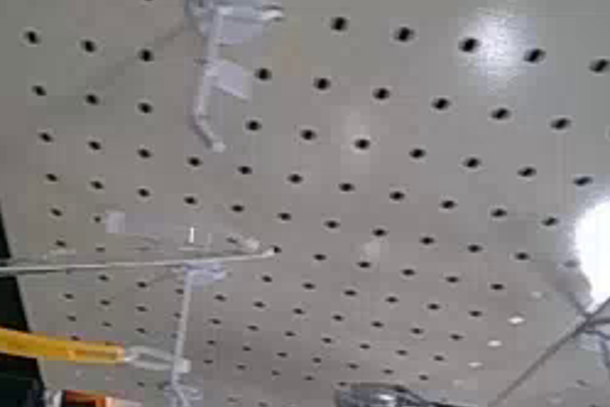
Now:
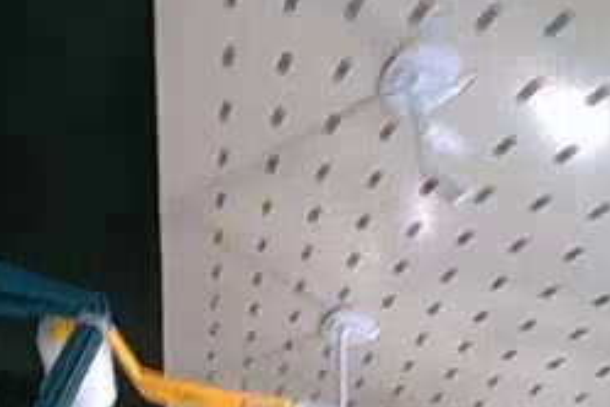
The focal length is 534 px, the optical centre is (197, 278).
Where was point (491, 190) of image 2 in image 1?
[314, 130]
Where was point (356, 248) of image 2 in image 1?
[191, 189]
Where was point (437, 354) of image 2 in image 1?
[283, 294]
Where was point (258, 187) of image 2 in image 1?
[82, 124]
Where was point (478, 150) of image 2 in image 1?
[298, 86]
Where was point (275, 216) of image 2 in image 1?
[105, 155]
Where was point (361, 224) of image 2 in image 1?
[192, 164]
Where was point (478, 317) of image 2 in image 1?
[317, 257]
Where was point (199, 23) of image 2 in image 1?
out of view
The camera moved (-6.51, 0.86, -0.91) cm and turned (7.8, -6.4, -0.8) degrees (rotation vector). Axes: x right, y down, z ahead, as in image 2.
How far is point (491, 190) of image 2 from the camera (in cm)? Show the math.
Match in image 1: (314, 130)
Lens distortion: small
Corrected for the turn = (314, 130) rotated by (-7.8, 6.4, 0.8) degrees = (376, 205)
Shift in x = 376 - 491 = -115 px
Pixels from centre = 376 - 197 = 179 px
Depth = (focal length * move right - pixels from centre * move ahead) / shift = (534 * (-6.51) - 179 * (-0.91)) / (-115) = (-3476.34 - (-162.89)) / (-115) = -3313.45 / (-115) = 28.8 cm
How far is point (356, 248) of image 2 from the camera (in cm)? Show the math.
Match in image 1: (191, 189)
Lens distortion: small
Corrected for the turn = (191, 189) rotated by (-7.8, 6.4, 0.8) degrees = (251, 263)
Shift in x = 251 - 356 = -105 px
Pixels from centre = 251 - 197 = 54 px
Depth = (focal length * move right - pixels from centre * move ahead) / shift = (534 * (-6.51) - 54 * (-0.91)) / (-105) = (-3476.34 - (-49.14)) / (-105) = -3427.2 / (-105) = 32.6 cm
